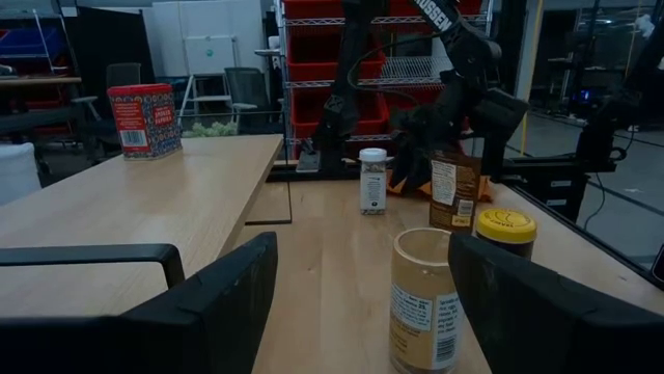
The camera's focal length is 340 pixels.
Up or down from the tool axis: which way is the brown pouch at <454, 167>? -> down
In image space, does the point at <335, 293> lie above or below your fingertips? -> below
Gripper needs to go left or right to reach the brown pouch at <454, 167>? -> right
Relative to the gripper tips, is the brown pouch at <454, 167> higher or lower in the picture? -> higher
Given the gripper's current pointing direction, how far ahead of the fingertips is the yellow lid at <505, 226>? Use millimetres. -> 167
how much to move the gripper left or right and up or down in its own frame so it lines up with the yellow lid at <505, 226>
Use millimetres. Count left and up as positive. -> -139, -74
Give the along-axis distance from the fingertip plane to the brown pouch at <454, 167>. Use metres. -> 0.327
